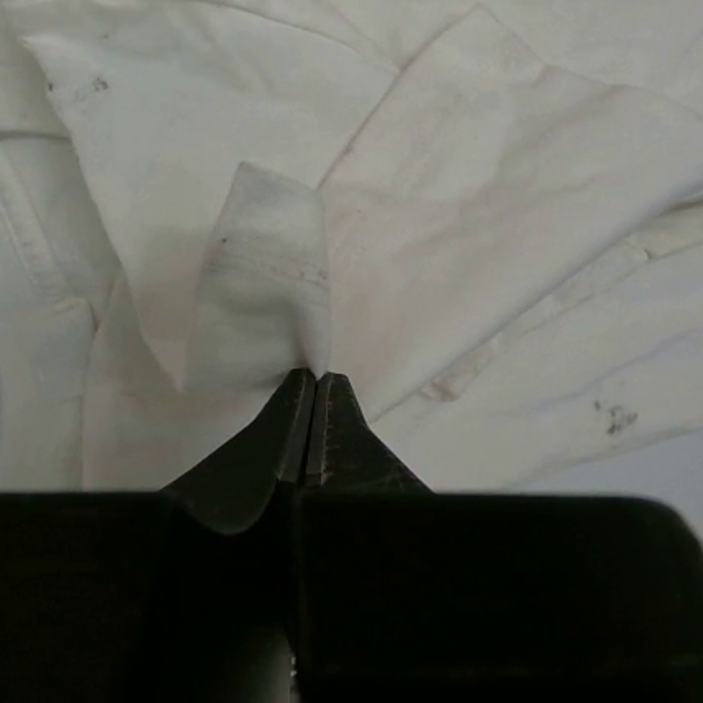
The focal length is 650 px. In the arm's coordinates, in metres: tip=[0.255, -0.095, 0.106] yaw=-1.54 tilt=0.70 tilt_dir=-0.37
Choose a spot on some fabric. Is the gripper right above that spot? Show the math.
Fabric: at (450, 163)
Where the gripper would land: (247, 298)
Offset right in the image ≈ 0.068 m
Offset up in the image ≈ 0.048 m
Image right, in the arm's axes = (cos(yaw), sin(yaw)) = (cos(-1.54), sin(-1.54)) = (0.031, -1.000)
Image up, in the arm's axes = (-sin(yaw), cos(yaw)) = (1.000, 0.031)
Move = offset right · image right + offset up · image up = 0.068 · (0.031, -1.000) + 0.048 · (1.000, 0.031) = (0.050, -0.067) m
Target = tip + move = (0.255, -0.095) + (0.050, -0.067) = (0.305, -0.162) m
Length of the move = √(0.050² + (-0.067)²) = 0.084 m
Lined up (within 0.02 m)? 0.084 ≥ 0.02, so no
